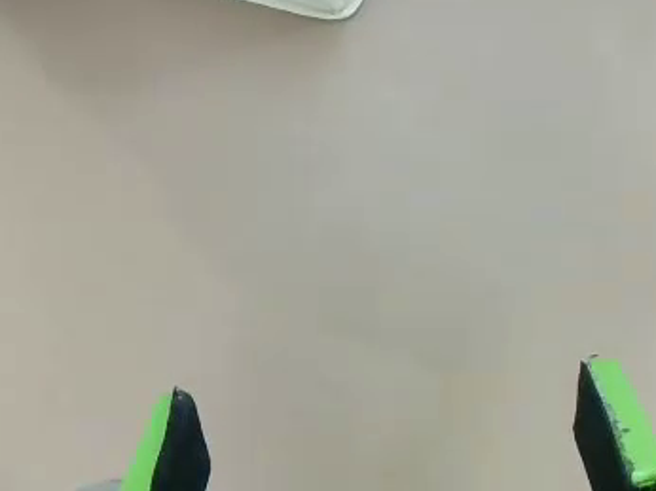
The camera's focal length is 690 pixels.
| point (510, 366) distance from viewpoint | 43.4 centimeters. |
| camera range to point (478, 410) | 43.6 centimeters. |
| point (21, 215) depth value | 44.9 centimeters. |
| point (528, 21) z-depth | 42.6 centimeters. |
| point (29, 380) camera range | 45.3 centimeters. |
